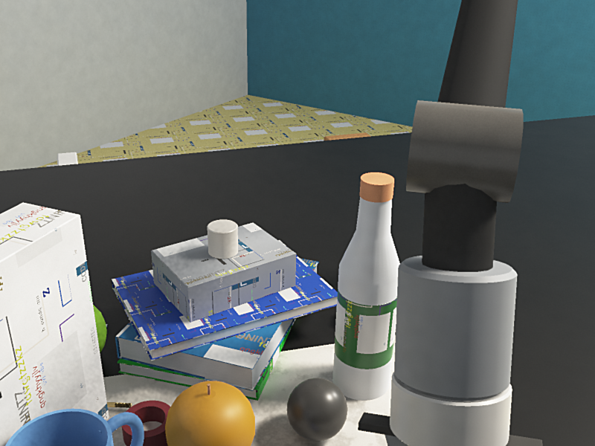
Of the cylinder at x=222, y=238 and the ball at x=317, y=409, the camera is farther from the cylinder.
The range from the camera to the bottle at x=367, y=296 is 0.59 meters.
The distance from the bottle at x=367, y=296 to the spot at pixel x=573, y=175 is 0.81 meters.
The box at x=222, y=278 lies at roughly 0.67 meters from the camera.
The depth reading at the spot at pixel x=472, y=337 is 0.36 meters.
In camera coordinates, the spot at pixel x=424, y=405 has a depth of 0.38 meters.
